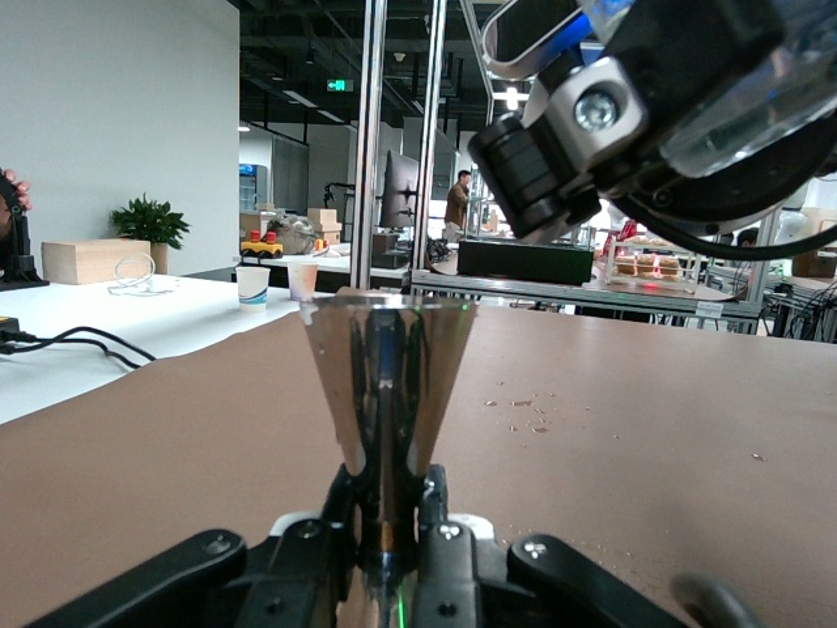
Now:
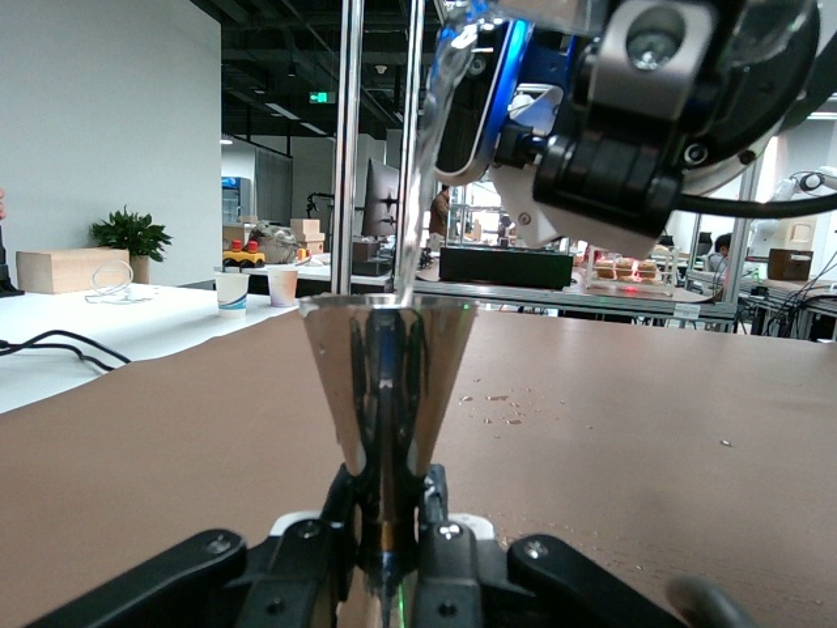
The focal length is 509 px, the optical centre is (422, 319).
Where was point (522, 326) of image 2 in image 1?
[542, 325]
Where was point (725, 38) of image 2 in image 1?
moved
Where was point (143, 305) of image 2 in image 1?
[165, 298]
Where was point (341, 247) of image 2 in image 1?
[361, 240]
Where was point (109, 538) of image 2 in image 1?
[142, 548]
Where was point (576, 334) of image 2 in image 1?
[596, 334]
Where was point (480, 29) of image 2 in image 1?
moved
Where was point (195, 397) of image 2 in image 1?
[220, 397]
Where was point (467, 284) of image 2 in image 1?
[485, 278]
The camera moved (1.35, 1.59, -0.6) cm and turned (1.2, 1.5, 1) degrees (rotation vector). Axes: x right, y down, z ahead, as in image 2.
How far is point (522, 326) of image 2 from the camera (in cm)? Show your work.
In image 1: (542, 325)
Lens distortion: small
Corrected for the turn = (542, 325) rotated by (-1.2, -1.5, -1) degrees = (528, 334)
Shift in y = 334 - 326 = 8 px, too small to triangulate
Depth: about 107.3 cm
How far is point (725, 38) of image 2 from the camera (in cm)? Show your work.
In image 1: it moved, so can't triangulate
Depth: about 15.8 cm
